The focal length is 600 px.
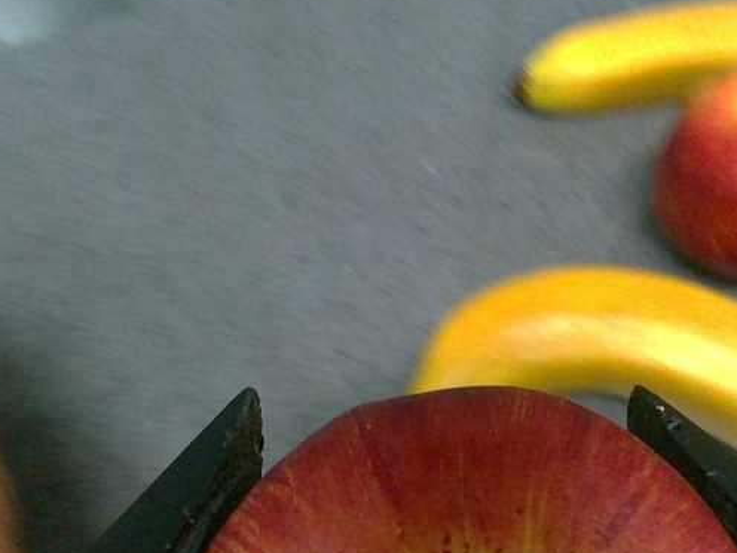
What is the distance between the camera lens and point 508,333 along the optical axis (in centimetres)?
18.7

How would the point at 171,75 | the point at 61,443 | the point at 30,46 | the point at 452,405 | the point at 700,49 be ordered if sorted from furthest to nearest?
the point at 30,46 → the point at 171,75 → the point at 700,49 → the point at 61,443 → the point at 452,405

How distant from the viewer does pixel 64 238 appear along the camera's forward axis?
0.265m

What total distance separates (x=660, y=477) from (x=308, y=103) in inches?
10.70

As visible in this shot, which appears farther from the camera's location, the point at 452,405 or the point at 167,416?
the point at 167,416

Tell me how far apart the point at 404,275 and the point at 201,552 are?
0.177m

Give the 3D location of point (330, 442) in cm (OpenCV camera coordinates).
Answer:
(-0.5, 2.0, 7.3)

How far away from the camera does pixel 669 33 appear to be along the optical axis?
260 millimetres

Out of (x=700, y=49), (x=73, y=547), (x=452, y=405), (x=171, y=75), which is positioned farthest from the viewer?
(x=171, y=75)

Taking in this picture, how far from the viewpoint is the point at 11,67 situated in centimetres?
34.7

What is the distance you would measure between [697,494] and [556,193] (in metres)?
0.205

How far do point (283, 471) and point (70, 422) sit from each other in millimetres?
169

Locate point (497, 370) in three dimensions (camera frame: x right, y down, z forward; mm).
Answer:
(40, 29, 185)

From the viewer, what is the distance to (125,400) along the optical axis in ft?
0.706

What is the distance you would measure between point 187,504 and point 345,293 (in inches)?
6.67

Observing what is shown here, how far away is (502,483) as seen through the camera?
66mm

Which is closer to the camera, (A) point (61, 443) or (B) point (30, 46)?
(A) point (61, 443)

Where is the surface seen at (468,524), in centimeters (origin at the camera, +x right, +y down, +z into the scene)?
(1.1, 2.7, 6.4)

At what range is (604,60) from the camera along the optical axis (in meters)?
0.260

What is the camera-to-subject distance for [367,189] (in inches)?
10.56

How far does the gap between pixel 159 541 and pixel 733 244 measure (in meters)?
0.201

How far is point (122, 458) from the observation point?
202 mm
